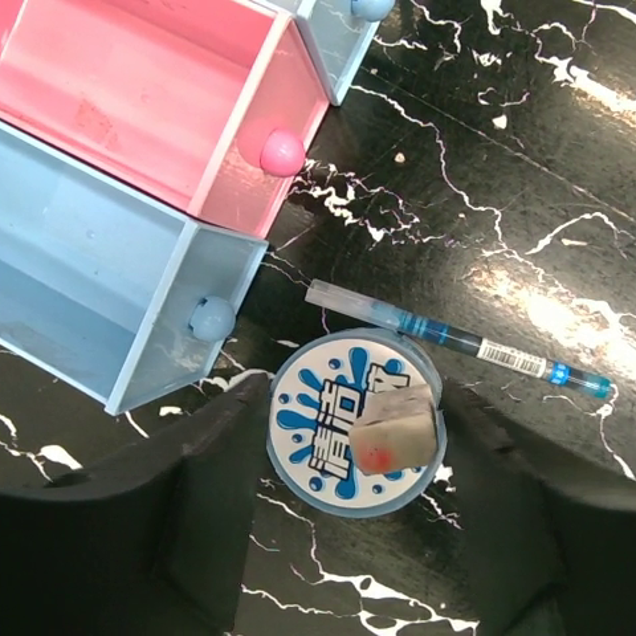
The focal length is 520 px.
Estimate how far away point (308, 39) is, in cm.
18.3
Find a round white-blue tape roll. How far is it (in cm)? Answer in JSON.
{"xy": [316, 431], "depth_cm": 17.8}
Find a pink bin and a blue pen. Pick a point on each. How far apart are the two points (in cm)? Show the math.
Pink bin: at (137, 93), depth: about 25.1 cm
Blue pen: at (468, 342), depth: about 23.2 cm
Difference across the image: about 19.9 cm
Depth difference = 25.1 - 23.2 = 1.9 cm
Total distance = sqrt(difference across the image^2 + depth difference^2) = sqrt(19.9^2 + 1.9^2) = 20.0 cm
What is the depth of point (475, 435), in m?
0.11
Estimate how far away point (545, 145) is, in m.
0.24
